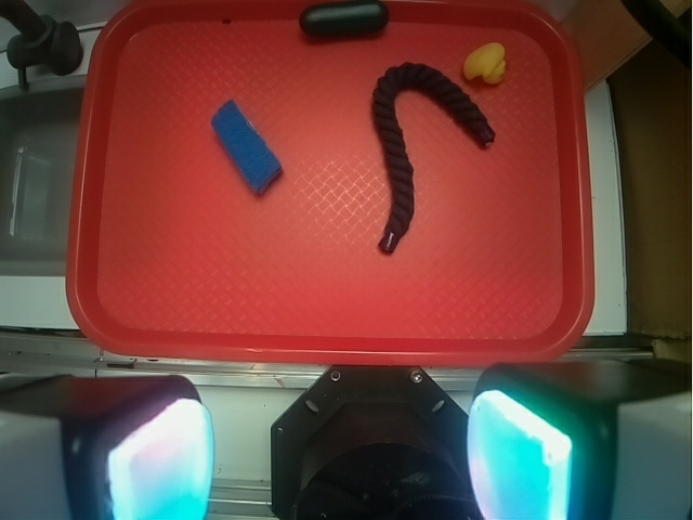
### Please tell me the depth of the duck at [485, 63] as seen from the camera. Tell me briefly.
279mm or so.

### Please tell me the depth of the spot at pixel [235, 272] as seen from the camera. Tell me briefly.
283mm or so.

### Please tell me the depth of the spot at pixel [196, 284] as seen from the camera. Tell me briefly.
282mm or so.

